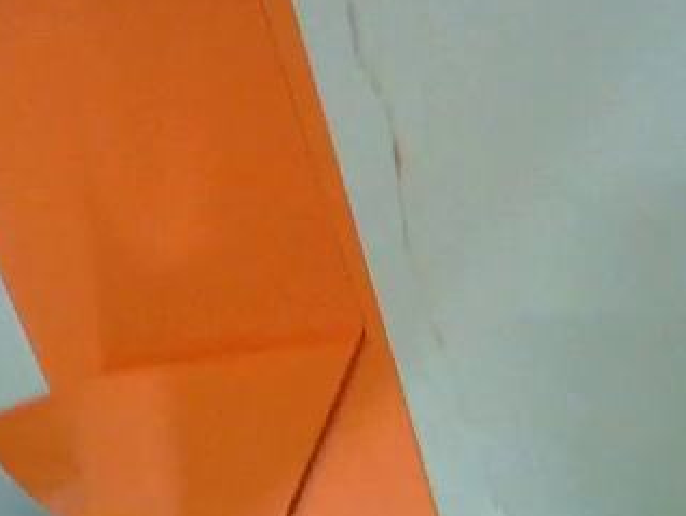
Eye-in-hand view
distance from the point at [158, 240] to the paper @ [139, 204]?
about 0.007 m
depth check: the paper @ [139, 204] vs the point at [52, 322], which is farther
the point at [52, 322]
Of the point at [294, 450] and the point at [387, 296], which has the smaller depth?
the point at [387, 296]
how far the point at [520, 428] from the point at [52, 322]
about 0.114 m
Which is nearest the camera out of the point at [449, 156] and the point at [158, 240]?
the point at [449, 156]
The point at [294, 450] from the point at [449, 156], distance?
about 0.059 m
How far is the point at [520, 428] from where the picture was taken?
about 0.102 m
